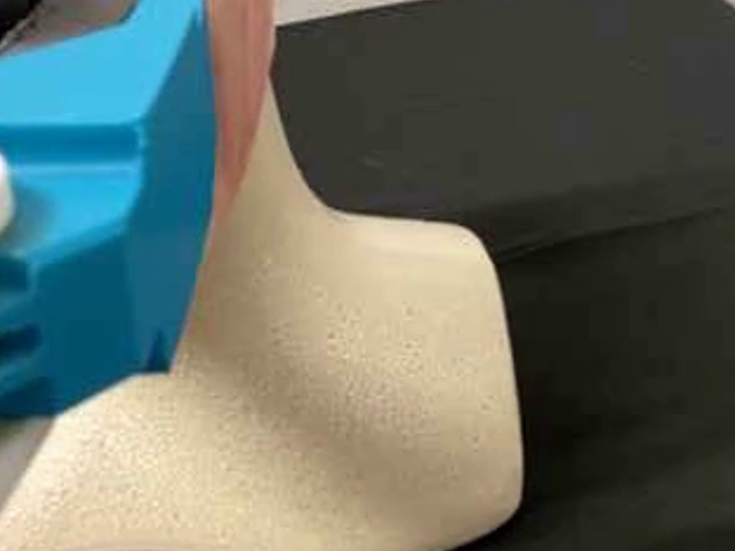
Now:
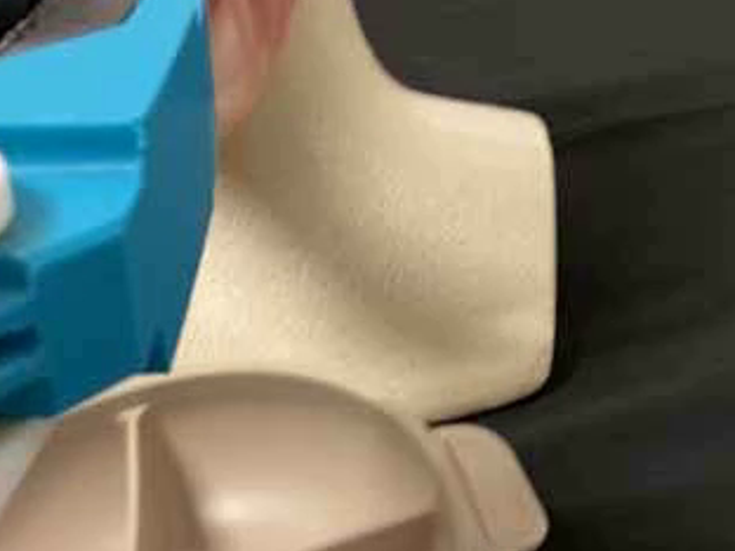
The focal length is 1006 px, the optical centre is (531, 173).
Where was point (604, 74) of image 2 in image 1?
[558, 181]
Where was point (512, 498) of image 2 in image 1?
out of view
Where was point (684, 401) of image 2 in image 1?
out of view
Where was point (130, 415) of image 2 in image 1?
out of view
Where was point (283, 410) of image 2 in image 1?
out of view
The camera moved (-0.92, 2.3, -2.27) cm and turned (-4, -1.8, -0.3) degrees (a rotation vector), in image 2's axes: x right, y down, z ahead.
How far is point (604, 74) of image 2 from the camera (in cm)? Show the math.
Same point in image 1: (558, 181)
Lens distortion: small
With the camera's turn undone = (558, 181) rotated by (4, 1.8, 0.3) degrees = (590, 111)
Parallax in y = 111 - 74 = 37 px
Pixels from centre = 111 - 173 = -62 px
Depth = (focal length * move down - pixels from centre * move ahead) / parallax = (1006 * 2.3 - (-62) * (-2.27)) / 37 = (2313.8 - 140.74) / 37 = 2173.06 / 37 = 58.7 cm
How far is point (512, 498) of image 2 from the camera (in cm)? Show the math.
Same point in image 1: out of view, so can't triangulate
Estimated depth ≈ 27.2 cm
